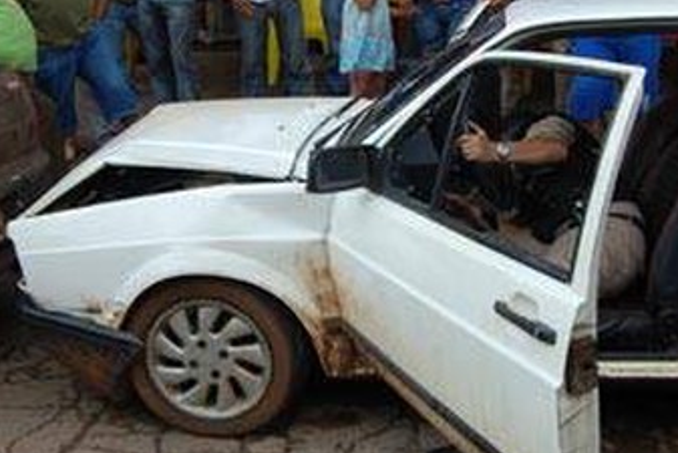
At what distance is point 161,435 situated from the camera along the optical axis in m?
3.97

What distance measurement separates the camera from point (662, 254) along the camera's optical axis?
11.3ft

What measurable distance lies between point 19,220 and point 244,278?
0.83m

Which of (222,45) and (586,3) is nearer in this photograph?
(586,3)

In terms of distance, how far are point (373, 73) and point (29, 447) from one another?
395 centimetres

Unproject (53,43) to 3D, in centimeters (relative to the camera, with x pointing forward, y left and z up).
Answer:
(655, 148, 95)

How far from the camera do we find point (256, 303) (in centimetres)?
375

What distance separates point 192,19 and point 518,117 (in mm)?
4223

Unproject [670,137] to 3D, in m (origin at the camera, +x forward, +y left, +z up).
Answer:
(3.87, -1.05, 0.28)

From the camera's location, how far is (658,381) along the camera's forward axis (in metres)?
3.49

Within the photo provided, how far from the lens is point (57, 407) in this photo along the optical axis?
423 cm

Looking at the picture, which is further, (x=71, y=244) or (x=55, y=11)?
(x=55, y=11)

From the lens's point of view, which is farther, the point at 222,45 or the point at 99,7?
the point at 222,45

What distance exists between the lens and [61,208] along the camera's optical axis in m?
4.10

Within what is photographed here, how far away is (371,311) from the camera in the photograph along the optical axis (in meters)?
3.43

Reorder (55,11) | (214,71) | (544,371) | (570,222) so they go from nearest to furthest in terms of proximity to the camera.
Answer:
(544,371) < (570,222) < (55,11) < (214,71)

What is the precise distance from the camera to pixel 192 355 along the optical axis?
3.84 meters

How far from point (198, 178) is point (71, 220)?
41cm

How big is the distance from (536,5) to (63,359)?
1.83 meters

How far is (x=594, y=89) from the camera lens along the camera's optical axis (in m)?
3.52

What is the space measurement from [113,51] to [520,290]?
192 inches

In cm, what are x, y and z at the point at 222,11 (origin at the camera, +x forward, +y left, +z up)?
(996, 93, 171)

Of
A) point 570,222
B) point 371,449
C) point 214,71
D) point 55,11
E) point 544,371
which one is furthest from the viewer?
point 214,71
